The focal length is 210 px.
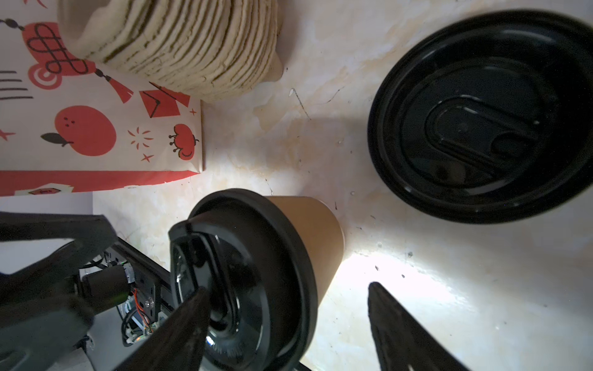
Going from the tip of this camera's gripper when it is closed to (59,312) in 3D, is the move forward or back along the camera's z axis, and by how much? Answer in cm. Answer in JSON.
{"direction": "back", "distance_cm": 2.7}

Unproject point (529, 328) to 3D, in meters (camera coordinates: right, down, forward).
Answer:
(0.132, 0.077, 0.114)

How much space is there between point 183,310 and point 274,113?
0.549 ft

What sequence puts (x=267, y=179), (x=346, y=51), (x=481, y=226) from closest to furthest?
(x=481, y=226), (x=346, y=51), (x=267, y=179)

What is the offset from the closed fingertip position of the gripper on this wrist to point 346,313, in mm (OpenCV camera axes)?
(46, 53, 76)

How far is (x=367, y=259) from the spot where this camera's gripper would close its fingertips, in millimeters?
89

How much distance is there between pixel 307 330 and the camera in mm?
86

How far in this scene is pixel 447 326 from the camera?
13.4 cm

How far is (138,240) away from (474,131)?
487mm

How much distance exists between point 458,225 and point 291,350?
0.393 ft

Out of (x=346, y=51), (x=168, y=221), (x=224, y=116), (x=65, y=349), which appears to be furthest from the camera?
(x=168, y=221)

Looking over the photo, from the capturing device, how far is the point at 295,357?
8.8cm

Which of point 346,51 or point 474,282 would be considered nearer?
point 474,282

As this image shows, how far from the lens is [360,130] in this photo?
0.160 metres

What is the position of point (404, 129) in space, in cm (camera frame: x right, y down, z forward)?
(7.2, -2.9, 13.0)

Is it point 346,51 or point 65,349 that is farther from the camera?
point 346,51

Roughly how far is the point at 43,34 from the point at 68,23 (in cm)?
5.8

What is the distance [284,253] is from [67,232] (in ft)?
0.348

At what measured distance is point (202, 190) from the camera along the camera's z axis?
0.892ft

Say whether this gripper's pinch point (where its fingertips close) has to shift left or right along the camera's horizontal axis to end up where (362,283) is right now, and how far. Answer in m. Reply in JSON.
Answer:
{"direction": "right", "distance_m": 0.057}

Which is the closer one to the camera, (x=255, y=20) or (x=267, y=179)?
(x=255, y=20)

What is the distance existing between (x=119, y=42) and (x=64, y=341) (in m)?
0.121

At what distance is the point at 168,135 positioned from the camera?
0.223m

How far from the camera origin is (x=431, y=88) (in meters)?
0.121

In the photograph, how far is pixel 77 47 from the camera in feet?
0.374

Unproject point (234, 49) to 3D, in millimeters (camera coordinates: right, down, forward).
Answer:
(-34, -75, 129)

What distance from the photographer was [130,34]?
10.1 cm
